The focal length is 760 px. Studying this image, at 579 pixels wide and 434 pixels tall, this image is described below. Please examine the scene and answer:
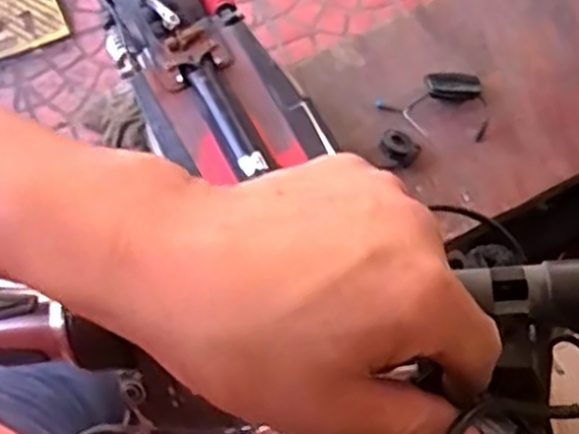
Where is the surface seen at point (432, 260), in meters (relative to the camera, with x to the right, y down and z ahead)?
(0.046, 0.014, 0.239)

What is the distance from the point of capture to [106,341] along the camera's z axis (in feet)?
1.143

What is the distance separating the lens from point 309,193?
0.263 meters

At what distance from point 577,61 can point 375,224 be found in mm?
983

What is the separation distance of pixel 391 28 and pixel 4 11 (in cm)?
88.7

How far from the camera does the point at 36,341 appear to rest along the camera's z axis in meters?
0.356

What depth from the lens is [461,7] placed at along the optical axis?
1.135 metres

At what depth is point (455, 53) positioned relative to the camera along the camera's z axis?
111.9 cm

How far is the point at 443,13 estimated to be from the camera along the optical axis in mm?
1133

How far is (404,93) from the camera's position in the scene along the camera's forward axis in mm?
1113

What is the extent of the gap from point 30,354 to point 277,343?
0.169 metres

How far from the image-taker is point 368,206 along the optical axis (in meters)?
0.255

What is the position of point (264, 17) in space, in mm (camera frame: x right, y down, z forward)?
(-39, -391, 1601)

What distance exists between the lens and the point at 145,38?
3.739 ft

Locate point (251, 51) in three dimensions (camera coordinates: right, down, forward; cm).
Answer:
(-4.4, -21.9, 108.6)
